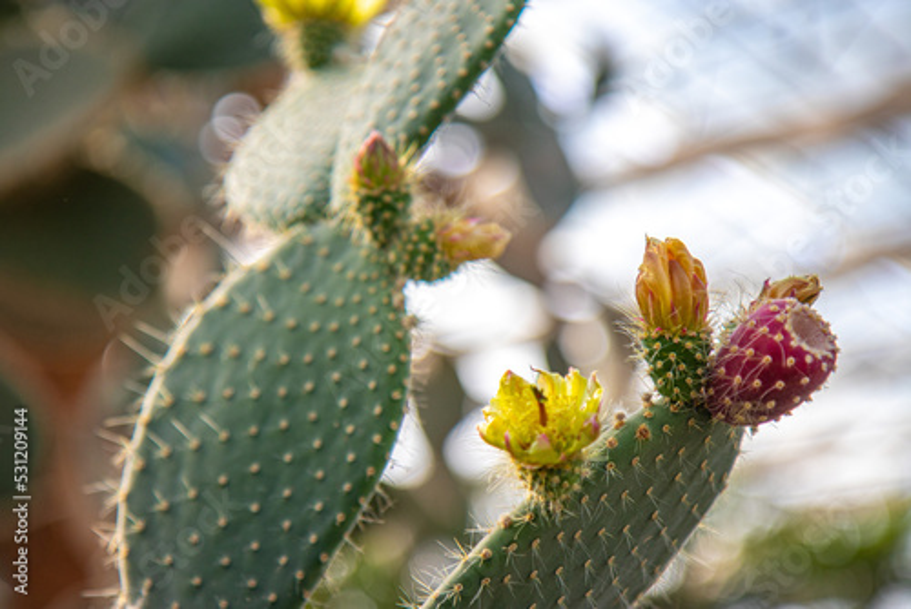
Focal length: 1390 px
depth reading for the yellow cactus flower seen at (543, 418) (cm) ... 53.6
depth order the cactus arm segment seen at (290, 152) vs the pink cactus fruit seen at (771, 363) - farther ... cactus arm segment
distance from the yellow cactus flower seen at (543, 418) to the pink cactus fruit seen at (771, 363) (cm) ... 8.9
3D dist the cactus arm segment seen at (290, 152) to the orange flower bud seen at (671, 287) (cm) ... 27.3
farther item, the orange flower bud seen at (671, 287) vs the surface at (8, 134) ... surface at (8, 134)
